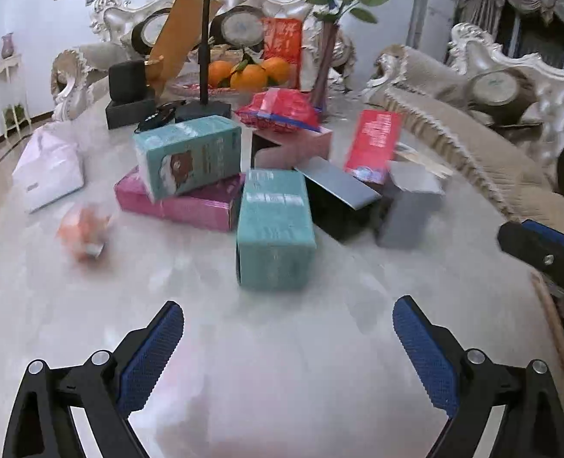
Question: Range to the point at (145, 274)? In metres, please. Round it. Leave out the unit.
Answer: 0.18

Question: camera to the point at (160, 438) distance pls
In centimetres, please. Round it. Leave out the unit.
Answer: 10

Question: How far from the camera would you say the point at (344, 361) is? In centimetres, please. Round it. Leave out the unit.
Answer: 14

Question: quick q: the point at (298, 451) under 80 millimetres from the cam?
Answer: no

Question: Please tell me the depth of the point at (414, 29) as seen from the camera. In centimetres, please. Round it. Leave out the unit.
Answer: 204

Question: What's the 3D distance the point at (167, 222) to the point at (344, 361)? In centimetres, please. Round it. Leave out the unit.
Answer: 18

